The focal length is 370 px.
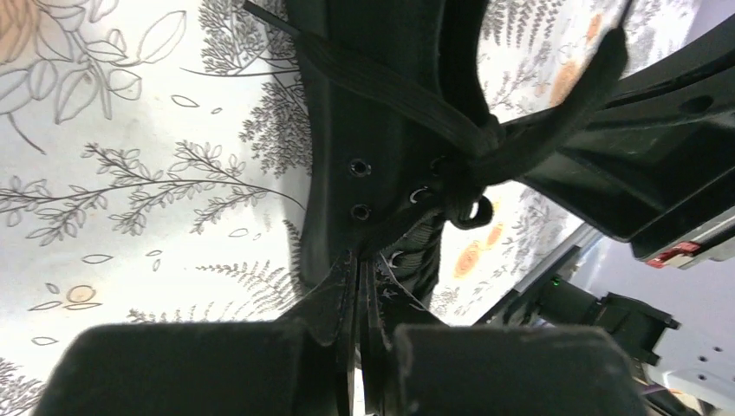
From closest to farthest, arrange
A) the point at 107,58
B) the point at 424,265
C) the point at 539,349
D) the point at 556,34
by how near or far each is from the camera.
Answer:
the point at 539,349
the point at 107,58
the point at 424,265
the point at 556,34

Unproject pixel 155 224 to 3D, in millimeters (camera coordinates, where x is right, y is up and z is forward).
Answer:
(-79, -4, 137)

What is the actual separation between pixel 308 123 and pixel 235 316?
0.323 ft

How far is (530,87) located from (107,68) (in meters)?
0.271

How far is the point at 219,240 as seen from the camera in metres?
0.158

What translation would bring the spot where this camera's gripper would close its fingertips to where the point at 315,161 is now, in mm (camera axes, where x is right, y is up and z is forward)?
(-22, 41, 17)

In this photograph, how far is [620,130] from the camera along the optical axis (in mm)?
141

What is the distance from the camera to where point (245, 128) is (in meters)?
0.146

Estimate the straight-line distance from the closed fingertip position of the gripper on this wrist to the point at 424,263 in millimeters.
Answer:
41

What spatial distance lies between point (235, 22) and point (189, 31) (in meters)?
0.016

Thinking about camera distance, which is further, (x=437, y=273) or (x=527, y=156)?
(x=437, y=273)

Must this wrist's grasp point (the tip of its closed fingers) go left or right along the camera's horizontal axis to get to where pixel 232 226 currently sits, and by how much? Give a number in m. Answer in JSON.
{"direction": "left", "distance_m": 0.056}

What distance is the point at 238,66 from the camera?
0.441 ft

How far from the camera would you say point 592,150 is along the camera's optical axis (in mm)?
154

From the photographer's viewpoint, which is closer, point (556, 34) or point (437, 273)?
point (437, 273)

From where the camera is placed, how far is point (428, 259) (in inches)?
7.05

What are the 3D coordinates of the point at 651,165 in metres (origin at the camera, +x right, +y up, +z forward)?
(0.115, 0.019, 0.150)

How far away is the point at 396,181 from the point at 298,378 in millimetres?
112

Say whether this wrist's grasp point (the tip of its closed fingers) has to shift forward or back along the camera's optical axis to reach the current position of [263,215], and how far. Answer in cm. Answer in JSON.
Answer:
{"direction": "forward", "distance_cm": 1.8}

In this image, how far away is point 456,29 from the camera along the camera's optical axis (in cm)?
12.9

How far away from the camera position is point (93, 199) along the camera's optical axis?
0.396 feet

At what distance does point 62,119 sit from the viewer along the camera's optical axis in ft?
0.353

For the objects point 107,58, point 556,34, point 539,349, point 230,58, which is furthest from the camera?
point 556,34

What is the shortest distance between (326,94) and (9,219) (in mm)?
103

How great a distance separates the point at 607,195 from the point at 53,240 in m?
0.214

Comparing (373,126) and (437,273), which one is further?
(437,273)

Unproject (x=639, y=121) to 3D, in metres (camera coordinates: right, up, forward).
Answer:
(0.099, 0.033, 0.135)
